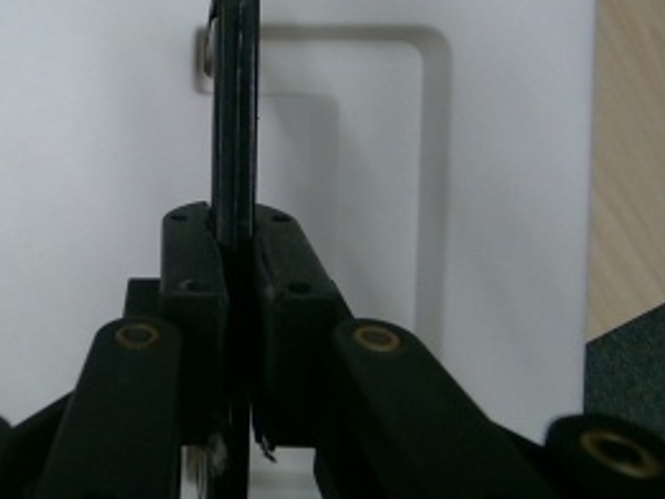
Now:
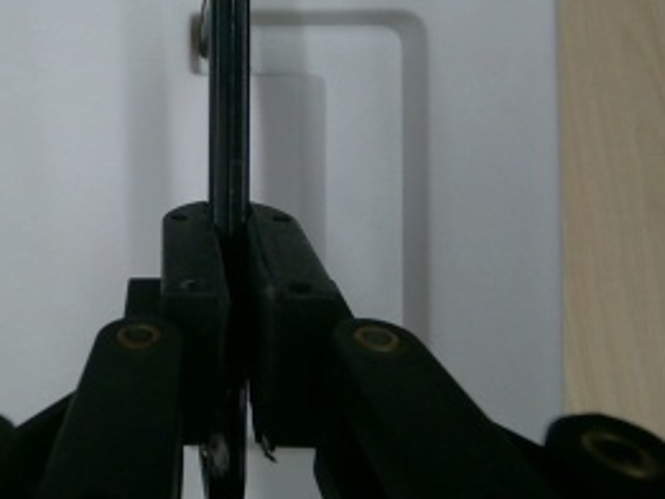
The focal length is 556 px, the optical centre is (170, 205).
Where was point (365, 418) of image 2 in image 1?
on the gripper
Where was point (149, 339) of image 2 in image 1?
on the gripper
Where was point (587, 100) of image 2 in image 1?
out of view
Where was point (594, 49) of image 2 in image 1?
out of view
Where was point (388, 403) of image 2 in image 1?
on the gripper
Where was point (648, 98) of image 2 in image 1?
out of view
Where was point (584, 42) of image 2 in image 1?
out of view
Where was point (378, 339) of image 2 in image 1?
on the gripper
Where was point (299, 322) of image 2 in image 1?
on the gripper
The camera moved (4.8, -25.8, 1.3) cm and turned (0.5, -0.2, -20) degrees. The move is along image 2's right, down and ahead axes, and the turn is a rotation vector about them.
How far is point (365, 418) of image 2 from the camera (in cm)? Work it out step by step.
Match in image 1: it moves with the camera, so can't triangulate
Estimated depth ≈ 5.8 cm
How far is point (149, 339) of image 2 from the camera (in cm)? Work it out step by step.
Match in image 1: it moves with the camera, so can't triangulate
Estimated depth ≈ 7.0 cm
